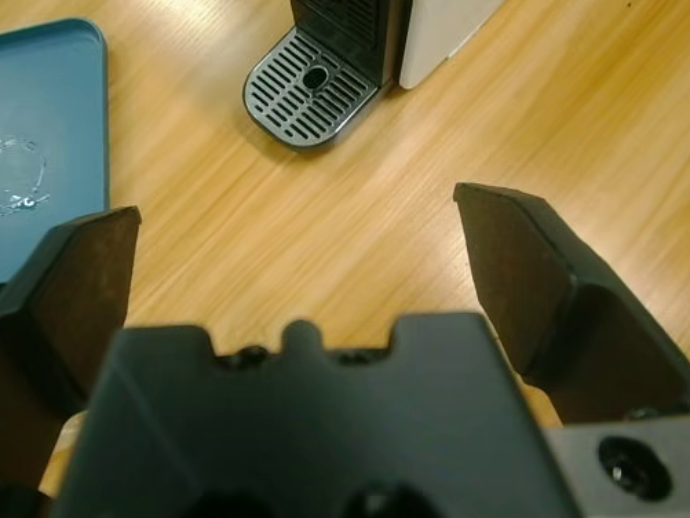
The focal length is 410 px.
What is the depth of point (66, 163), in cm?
33.8
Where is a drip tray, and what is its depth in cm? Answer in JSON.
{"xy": [305, 92], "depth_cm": 29.5}
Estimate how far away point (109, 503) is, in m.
0.04
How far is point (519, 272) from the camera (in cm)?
8.9
